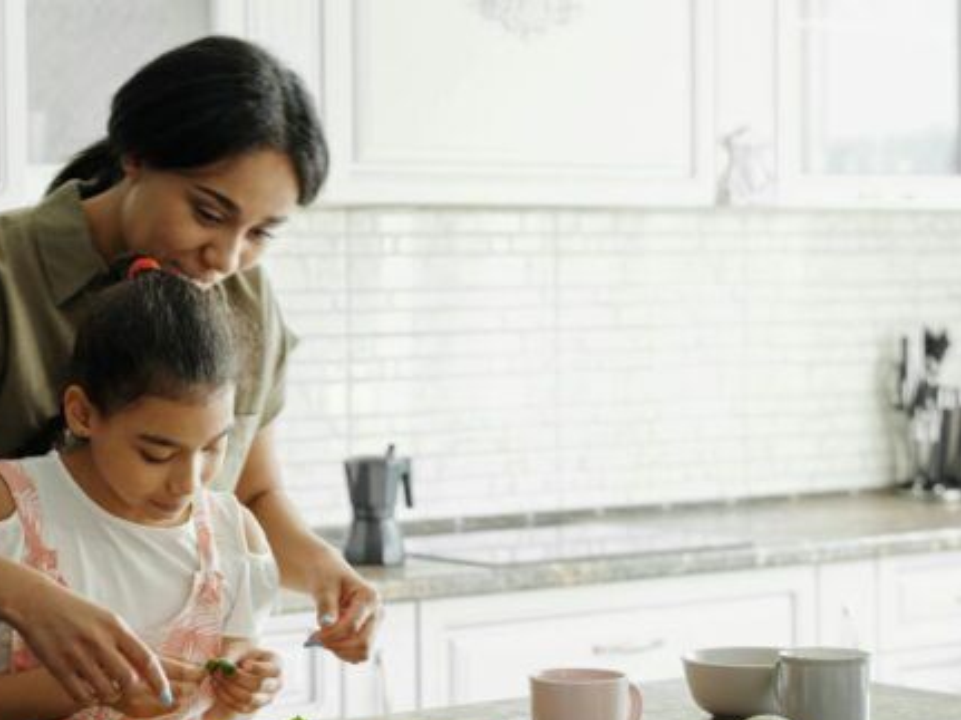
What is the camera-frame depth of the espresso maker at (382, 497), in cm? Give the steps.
Edges: (391, 443), (391, 567)
Real size across the view ~ 22.5 cm
Size in pixels = 567 - 443 = 124 px
Focal length ~ 2240 px
Distance from the camera = focal length * real size / size in pixels = 2240 * 22.5 / 124 = 406.5 cm
